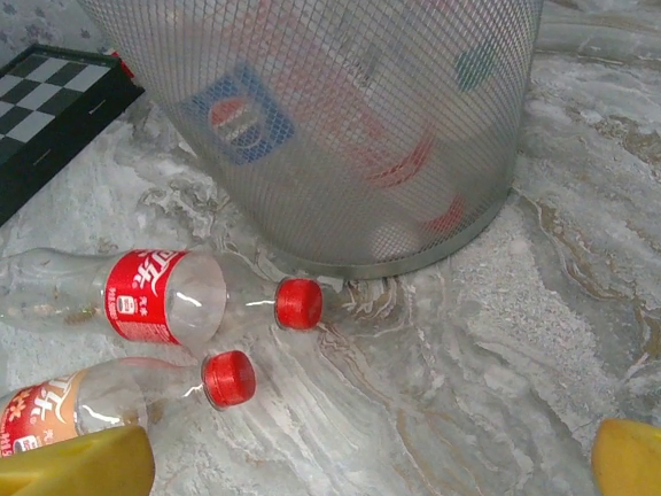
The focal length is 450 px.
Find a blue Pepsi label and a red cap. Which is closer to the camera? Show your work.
Blue Pepsi label: pixel (235, 109), depth ~ 19.4 cm
Red cap: pixel (227, 372), depth ~ 24.2 cm
Compare the depths: 19.4 < 24.2
Answer: blue Pepsi label
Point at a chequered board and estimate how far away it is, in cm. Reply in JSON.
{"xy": [44, 83], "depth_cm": 49.7}
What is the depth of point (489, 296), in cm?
28.1
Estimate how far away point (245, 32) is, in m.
0.163
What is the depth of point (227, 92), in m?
0.187
